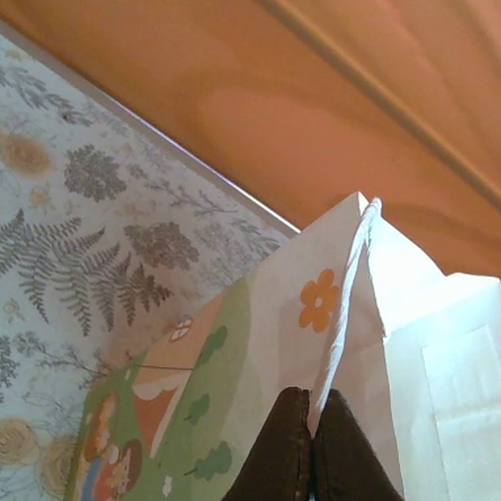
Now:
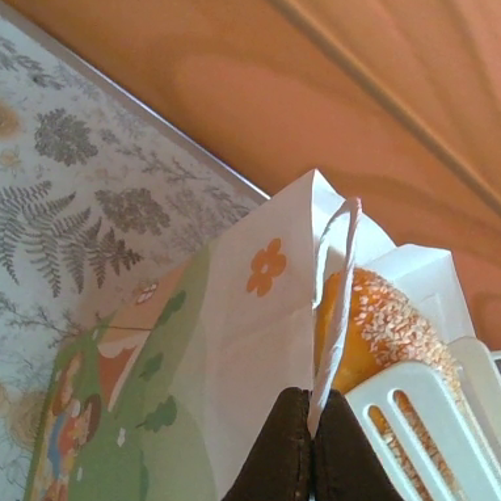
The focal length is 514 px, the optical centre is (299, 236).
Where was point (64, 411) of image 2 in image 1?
[100, 457]
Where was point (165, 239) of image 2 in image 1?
[195, 274]
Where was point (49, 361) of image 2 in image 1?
[79, 403]
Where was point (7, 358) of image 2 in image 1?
[37, 401]
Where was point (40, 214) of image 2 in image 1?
[69, 251]
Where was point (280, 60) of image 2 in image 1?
[306, 91]
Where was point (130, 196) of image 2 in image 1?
[159, 230]
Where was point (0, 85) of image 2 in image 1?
[31, 124]
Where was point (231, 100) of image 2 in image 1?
[257, 132]
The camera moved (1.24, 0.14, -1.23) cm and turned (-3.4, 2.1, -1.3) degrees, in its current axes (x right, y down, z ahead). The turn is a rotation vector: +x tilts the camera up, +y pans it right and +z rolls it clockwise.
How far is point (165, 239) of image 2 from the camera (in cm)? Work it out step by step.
Match in image 1: (195, 274)
Lens distortion: small
Corrected for the turn = (195, 274) rotated by (3.4, -2.1, 1.3) degrees = (175, 241)
Parallax in x = 175 − 165 = 10 px
Pixels from centre = 175 − 299 = -124 px
Depth = (focal length × move right − pixels from centre × move ahead) ÷ parallax = (514 × 1.24 − (-124) × (-1.23)) ÷ 10 = (637.36 − 152.52) ÷ 10 = 484.84 ÷ 10 = 48.5 cm
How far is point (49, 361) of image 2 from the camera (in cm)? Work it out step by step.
Match in image 1: (79, 403)
Lens distortion: small
Corrected for the turn = (79, 403) rotated by (3.4, -2.1, 1.3) degrees = (57, 367)
Parallax in x = 57 − 49 = 8 px, too small to triangulate
Depth ≈ 36.9 cm
